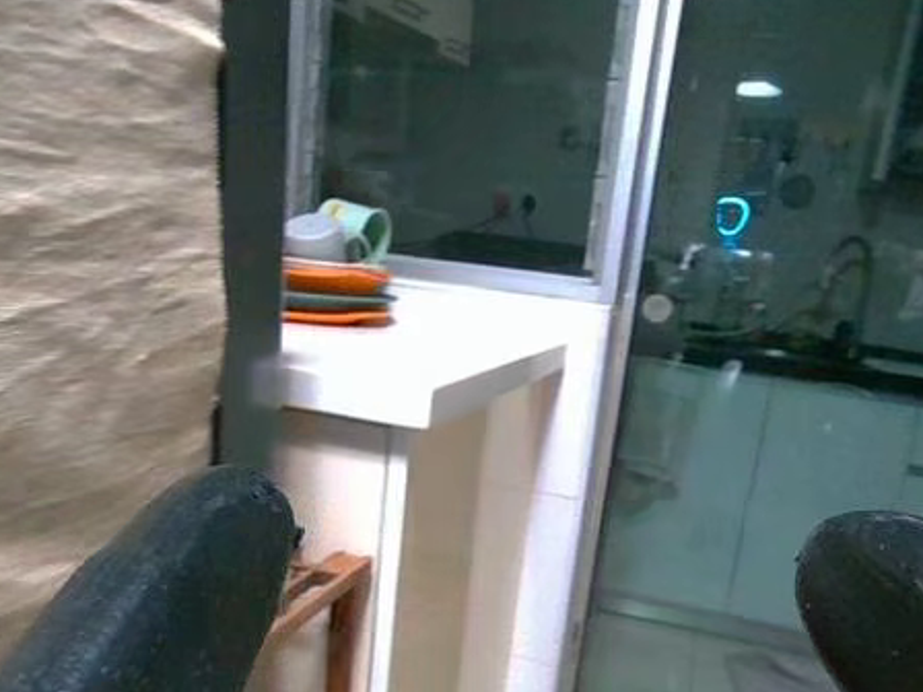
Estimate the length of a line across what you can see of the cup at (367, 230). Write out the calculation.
True size ≈ 8.9 cm
Endpoints: (335, 198), (387, 250)
Apparent size = √((387 − 335)² + (250 − 198)²) = 74 px
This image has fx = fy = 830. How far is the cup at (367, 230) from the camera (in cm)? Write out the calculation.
Distance from the camera = focal length × true size / apparent size = 830 × 8.9 / 74 = 99.8 cm
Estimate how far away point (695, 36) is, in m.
1.073
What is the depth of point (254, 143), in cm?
47.9
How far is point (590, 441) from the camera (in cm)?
113.2
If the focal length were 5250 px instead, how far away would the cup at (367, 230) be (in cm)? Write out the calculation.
Distance from the camera = focal length × true size / apparent size = 5250 × 8.9 / 74 = 631.4 cm
